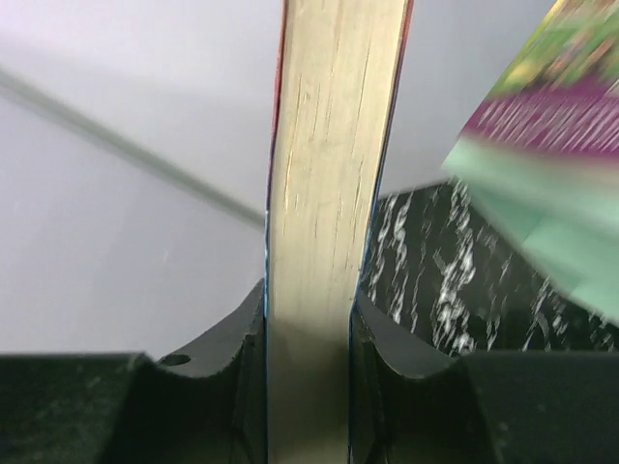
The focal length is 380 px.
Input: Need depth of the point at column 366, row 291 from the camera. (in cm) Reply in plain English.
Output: From where the picture was taken, the point at column 366, row 291 is about 78cm away.
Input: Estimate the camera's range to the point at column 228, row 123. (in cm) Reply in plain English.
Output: The distance between the lens and the point at column 228, row 123 is 71cm.
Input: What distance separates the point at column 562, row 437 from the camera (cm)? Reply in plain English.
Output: The point at column 562, row 437 appears at a camera distance of 3cm.
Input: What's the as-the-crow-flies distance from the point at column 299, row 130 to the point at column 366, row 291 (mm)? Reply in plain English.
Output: The distance separating the point at column 299, row 130 and the point at column 366, row 291 is roughly 715mm.
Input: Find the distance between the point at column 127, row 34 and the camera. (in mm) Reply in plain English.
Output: Seen from the camera, the point at column 127, row 34 lies at a depth of 557mm.
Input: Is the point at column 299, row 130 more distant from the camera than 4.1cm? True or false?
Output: true
